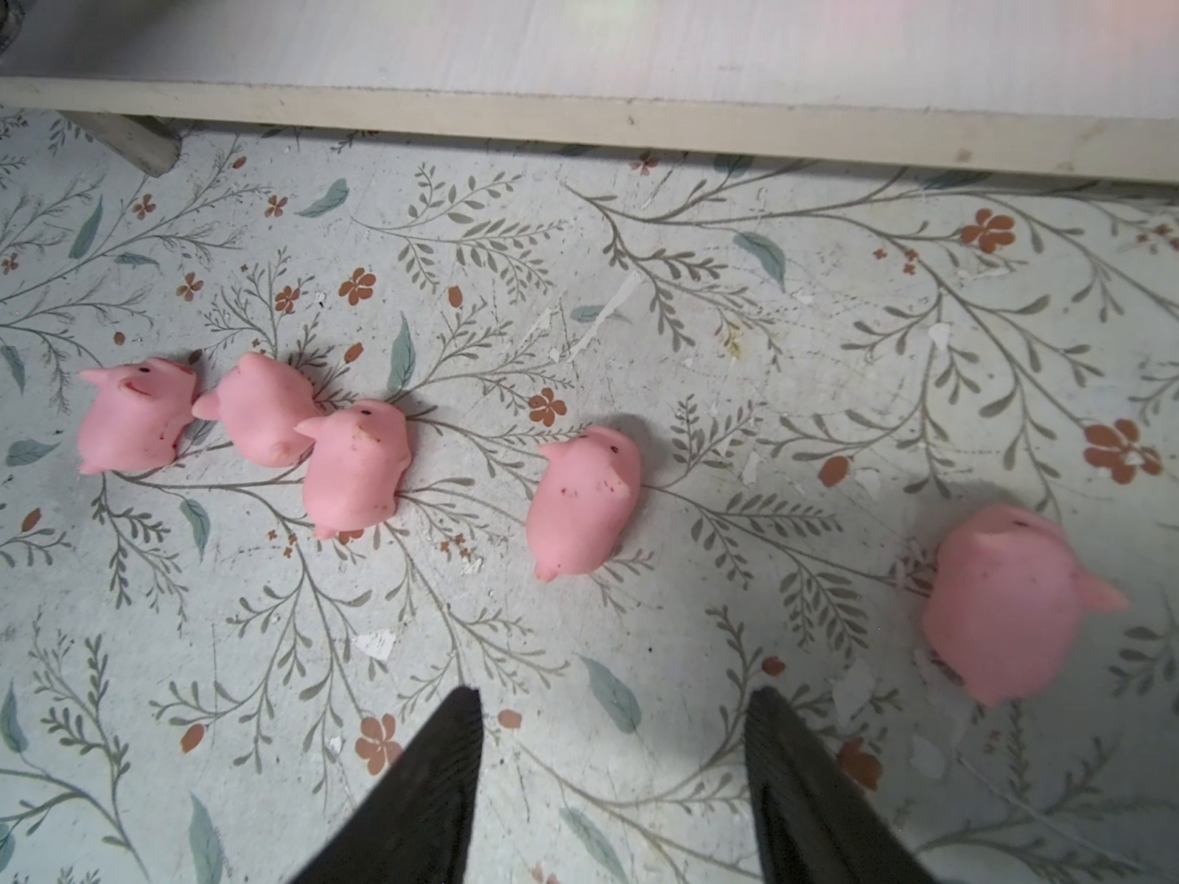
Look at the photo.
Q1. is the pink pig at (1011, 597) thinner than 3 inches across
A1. yep

